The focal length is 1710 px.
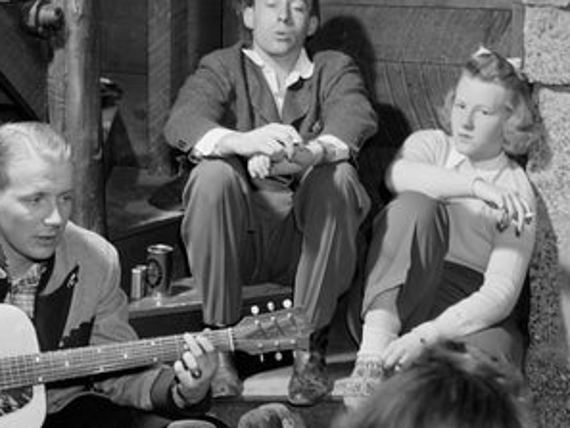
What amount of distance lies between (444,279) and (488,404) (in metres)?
2.27

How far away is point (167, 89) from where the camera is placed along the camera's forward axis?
548 centimetres

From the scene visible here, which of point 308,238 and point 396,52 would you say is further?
point 396,52

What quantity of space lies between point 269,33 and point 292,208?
53 cm

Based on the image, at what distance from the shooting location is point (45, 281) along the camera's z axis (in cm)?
347

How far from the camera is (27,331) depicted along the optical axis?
3.40 meters

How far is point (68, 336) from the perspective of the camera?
349 centimetres

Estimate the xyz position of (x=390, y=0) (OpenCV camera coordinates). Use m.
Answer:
(0.31, -0.62, 4.96)

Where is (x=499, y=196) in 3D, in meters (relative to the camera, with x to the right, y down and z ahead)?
(0.51, -0.04, 4.04)

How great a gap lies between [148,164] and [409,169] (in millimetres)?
1668

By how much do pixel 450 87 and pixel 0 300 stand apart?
1859 mm

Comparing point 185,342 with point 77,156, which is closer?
point 185,342

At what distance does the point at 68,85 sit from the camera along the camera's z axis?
451 cm

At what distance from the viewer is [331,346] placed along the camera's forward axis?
454 cm

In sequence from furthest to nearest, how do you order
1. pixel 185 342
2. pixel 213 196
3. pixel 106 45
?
pixel 106 45
pixel 213 196
pixel 185 342

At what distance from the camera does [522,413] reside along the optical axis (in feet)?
6.47

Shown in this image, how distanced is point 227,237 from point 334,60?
741 mm

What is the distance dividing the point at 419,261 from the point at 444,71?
0.96 meters

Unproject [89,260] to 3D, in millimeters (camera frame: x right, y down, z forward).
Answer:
(-405, 95, 3542)

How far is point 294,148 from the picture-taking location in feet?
13.5

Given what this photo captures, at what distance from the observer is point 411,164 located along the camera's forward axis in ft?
13.8

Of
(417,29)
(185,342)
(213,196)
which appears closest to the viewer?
(185,342)
